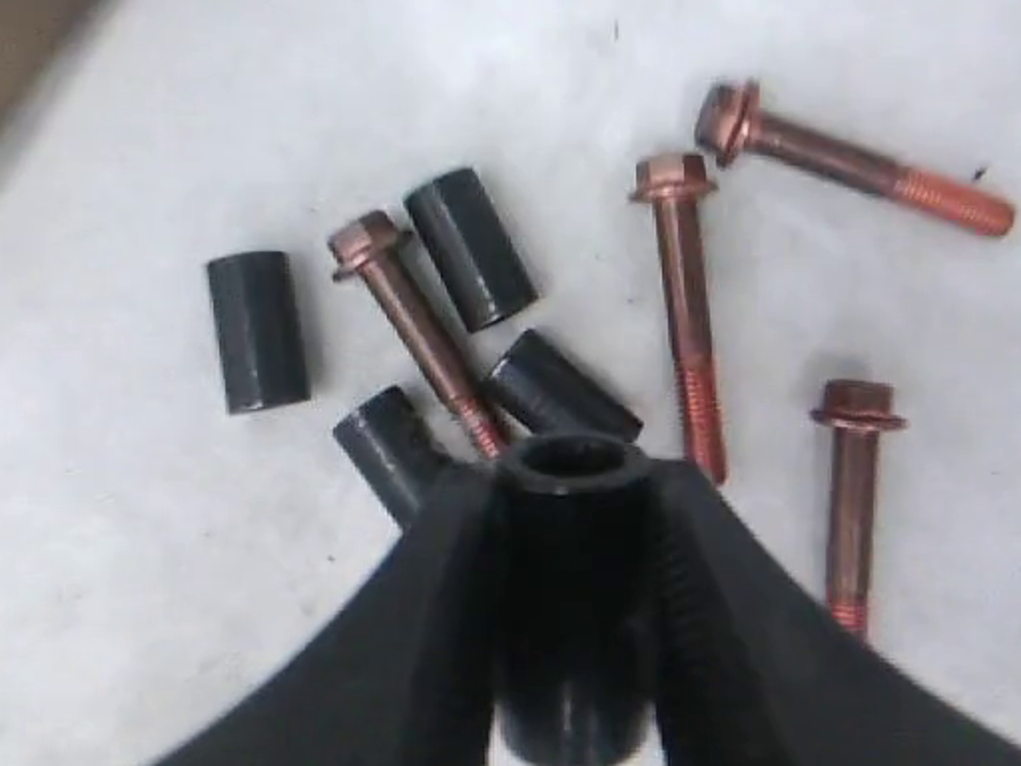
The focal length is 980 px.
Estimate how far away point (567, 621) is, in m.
0.103
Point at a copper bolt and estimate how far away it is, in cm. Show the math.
Location: (734, 124)
Opposite edges: (701, 114), (971, 185)
Span in pixels = √((971 − 701)² + (185 − 114)²) = 279 px
Actual span ≈ 5.4 cm
Depth = focal length × actual span / span in pixels = 980 × 5.4 / 279 = 19.0 cm
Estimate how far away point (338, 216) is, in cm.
19.0
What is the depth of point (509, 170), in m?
0.189
